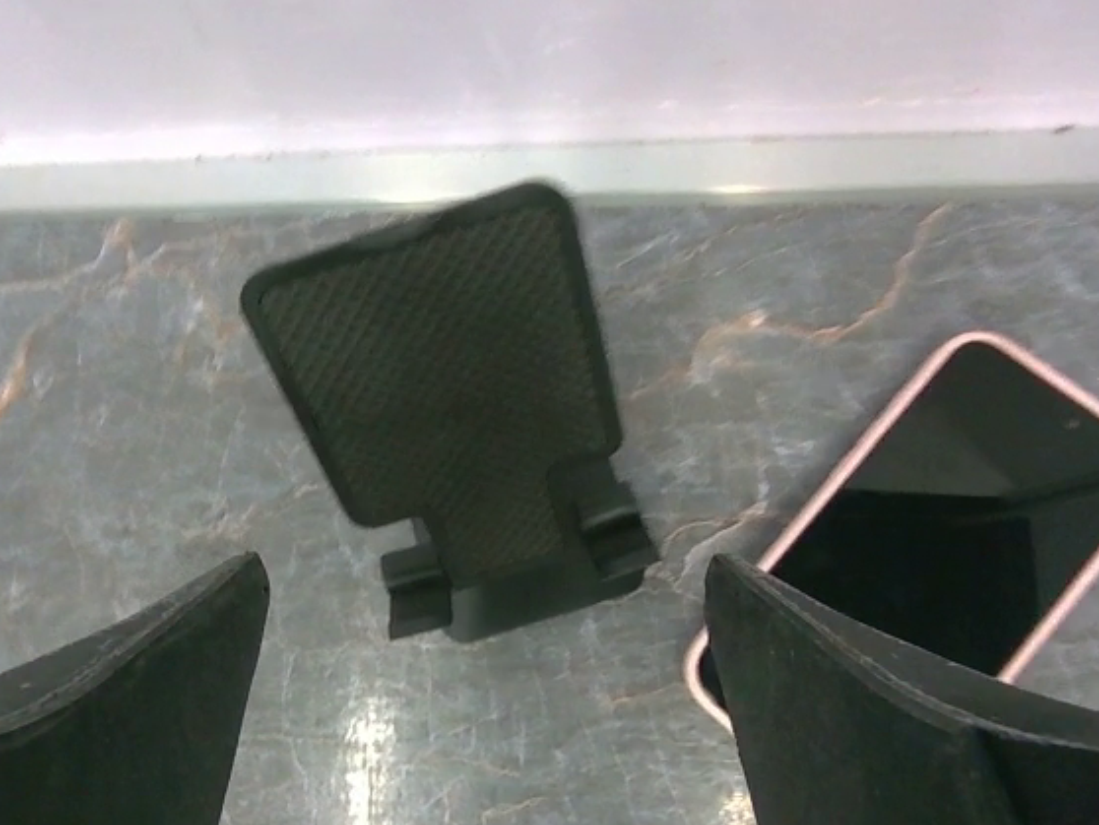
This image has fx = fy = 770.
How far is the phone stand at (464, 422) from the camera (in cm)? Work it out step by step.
True size ≈ 6.7 cm
Edge pixels: (323, 467), (609, 378)
Size in the image = √((609 − 323)² + (467 − 378)²) = 300 px
Distance from the camera = focal length × true size ÷ size in the image = 770 × 6.7 ÷ 300 = 17.2 cm
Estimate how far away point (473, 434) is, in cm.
17.5
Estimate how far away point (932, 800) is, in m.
0.073
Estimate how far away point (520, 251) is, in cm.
15.2
